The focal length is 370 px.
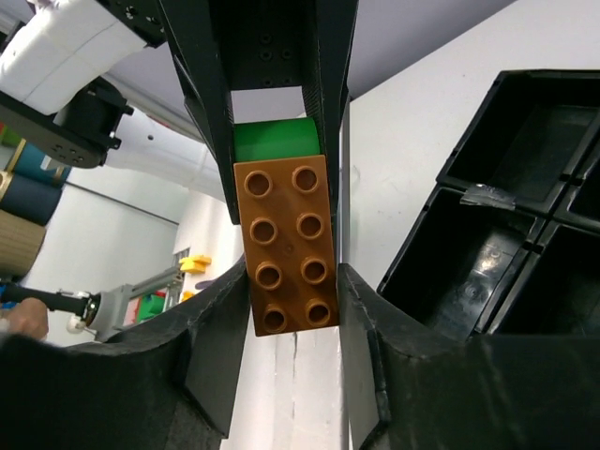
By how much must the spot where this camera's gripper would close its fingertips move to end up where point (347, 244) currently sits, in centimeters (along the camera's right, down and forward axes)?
(6.7, 1.5, 42.1)

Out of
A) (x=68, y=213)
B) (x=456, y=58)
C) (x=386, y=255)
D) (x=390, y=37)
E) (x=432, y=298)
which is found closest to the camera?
(x=432, y=298)

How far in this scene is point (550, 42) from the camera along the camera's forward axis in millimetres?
457

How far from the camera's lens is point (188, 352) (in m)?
0.07

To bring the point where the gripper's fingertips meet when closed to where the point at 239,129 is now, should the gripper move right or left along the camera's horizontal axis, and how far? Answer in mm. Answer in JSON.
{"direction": "left", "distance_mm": 20}

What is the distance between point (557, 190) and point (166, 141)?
1.361ft

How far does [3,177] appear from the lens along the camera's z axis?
1888mm

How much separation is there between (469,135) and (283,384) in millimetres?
429

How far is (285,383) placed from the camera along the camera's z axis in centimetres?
55.3

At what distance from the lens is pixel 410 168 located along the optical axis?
1.771 feet

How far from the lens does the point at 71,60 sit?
30.8 centimetres

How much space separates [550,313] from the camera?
0.35m

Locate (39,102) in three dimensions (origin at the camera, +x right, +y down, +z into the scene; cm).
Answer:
(-25.9, -11.6, 35.2)

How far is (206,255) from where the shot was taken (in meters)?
0.87

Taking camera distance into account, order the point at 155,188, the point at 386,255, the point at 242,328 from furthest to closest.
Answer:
the point at 155,188, the point at 386,255, the point at 242,328

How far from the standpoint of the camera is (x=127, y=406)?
5.4cm

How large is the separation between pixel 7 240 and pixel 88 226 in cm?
37.4

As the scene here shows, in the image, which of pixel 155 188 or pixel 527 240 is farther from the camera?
pixel 155 188

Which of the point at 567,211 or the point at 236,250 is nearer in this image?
the point at 567,211

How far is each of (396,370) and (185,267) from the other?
87.5 cm

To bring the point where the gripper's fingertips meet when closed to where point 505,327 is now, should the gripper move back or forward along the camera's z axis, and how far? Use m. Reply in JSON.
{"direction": "forward", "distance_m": 0.167}

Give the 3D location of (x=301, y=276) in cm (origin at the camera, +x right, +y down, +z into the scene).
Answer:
(-0.2, 1.9, 13.1)

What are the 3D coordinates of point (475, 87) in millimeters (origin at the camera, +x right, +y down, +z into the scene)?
(235, -189, 511)

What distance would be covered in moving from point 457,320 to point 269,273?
0.34 metres

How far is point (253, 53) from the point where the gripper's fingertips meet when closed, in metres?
0.10

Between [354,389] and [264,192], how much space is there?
0.229 ft

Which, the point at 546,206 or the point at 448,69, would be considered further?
the point at 448,69
